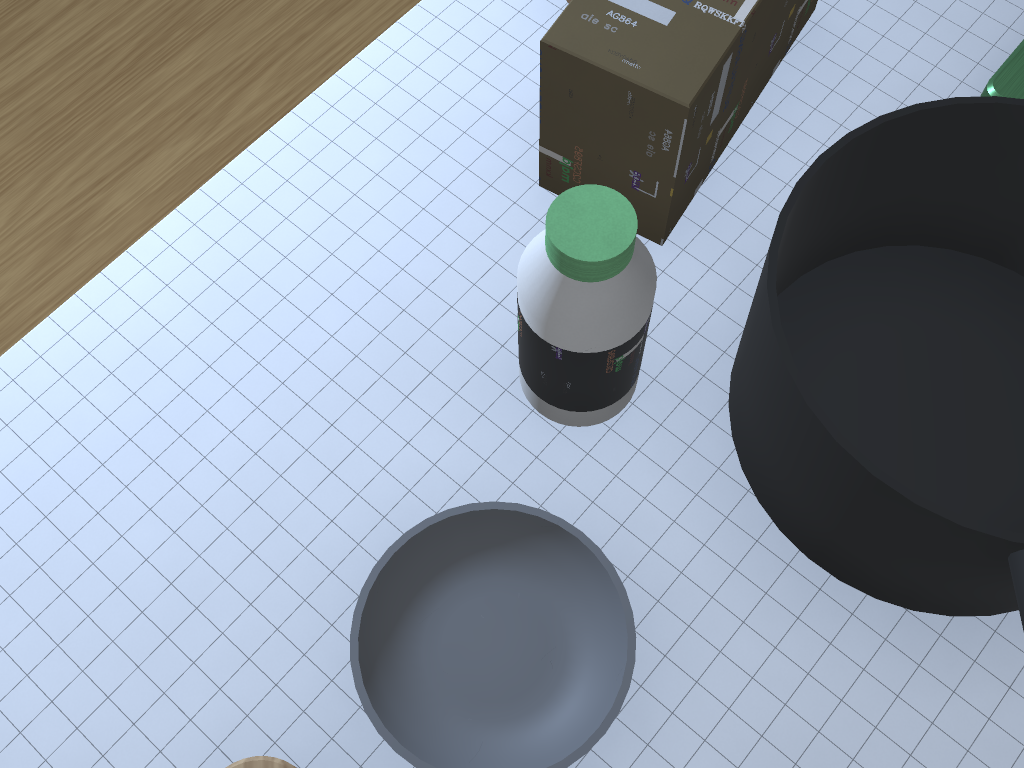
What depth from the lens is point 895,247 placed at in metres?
0.48

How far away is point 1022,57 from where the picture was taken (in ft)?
1.68

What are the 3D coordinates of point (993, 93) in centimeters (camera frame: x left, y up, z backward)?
(-22.1, 13.3, -50.4)

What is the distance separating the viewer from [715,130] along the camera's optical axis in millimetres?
463

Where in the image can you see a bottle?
(584,307)

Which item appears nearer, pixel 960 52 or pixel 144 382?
pixel 144 382

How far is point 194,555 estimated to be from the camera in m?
0.43

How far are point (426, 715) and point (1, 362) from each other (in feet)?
0.78

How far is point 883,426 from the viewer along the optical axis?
0.44 metres

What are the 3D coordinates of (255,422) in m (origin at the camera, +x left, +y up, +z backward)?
(0.105, -0.016, -0.451)

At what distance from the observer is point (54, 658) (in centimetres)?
41.1

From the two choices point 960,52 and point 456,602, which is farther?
point 960,52

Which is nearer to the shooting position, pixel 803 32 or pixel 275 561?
pixel 275 561

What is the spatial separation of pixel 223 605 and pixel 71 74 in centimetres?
137.9

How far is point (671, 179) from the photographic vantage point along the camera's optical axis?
0.44 meters

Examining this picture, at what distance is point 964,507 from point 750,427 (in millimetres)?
93

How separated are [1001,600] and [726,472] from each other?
0.11 meters

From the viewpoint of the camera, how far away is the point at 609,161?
0.45 m
